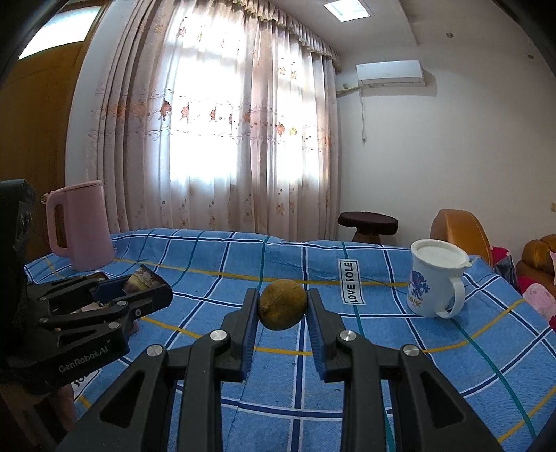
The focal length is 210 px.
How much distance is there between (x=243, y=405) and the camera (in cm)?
14.3

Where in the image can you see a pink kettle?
(82, 226)

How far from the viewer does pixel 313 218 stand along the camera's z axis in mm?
2163

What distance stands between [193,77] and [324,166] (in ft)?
5.217

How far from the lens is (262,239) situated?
42.5 cm

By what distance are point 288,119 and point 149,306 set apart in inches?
75.11

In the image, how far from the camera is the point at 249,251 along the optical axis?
403 millimetres

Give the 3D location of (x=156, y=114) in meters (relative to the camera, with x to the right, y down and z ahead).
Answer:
(-0.698, -0.706, 0.905)

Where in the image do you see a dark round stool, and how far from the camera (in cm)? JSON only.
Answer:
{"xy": [367, 224], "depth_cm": 185.5}

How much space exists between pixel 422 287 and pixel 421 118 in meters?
2.386

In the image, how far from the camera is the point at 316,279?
1.170 feet

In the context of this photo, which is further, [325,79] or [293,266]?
[325,79]

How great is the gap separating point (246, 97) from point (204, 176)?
63.7 centimetres

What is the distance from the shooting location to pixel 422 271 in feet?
0.799

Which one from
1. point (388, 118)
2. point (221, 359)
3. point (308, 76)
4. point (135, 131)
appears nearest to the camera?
point (221, 359)

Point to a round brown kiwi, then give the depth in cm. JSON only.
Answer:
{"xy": [282, 308], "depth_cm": 10.2}

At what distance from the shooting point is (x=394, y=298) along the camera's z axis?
310 mm

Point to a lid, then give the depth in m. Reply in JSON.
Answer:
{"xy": [439, 252], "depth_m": 0.257}

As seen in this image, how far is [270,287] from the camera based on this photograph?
0.110 m

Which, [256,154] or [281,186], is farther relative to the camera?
[281,186]

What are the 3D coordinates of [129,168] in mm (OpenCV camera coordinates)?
(-792, -375, 873)
